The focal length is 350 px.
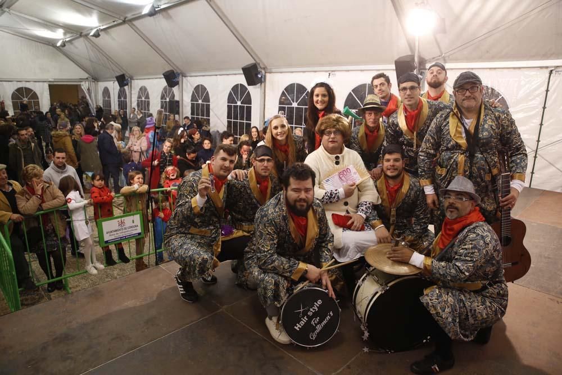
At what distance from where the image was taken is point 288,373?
2.66m

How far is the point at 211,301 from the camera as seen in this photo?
11.9ft

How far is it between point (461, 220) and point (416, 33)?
484 cm

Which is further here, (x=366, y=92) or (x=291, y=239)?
(x=366, y=92)

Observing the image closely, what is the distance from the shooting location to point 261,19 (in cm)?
922

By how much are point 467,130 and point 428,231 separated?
1.10 meters

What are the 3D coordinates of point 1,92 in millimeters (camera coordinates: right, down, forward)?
(-15106, -5131, 19156)

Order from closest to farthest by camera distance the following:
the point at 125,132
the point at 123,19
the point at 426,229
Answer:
the point at 426,229
the point at 123,19
the point at 125,132

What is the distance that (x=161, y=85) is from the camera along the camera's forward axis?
53.8 feet

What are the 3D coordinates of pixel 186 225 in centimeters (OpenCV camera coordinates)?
(-95, 38, 355)

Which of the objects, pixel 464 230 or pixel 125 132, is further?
pixel 125 132

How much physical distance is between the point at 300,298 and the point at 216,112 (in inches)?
466

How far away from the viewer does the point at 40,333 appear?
3064mm

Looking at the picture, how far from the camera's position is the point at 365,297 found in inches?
109

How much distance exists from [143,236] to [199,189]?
1.77 m

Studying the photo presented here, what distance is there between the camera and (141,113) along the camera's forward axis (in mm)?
18000

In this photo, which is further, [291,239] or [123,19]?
[123,19]

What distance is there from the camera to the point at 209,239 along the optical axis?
3.60m

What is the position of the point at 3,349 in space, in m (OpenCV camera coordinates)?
(-2.25, 1.32, 2.88)

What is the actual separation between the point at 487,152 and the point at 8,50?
2391 centimetres

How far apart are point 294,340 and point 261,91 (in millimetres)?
9796

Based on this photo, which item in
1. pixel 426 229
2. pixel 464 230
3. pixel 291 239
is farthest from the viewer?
pixel 426 229

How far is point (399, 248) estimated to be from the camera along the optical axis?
9.08ft
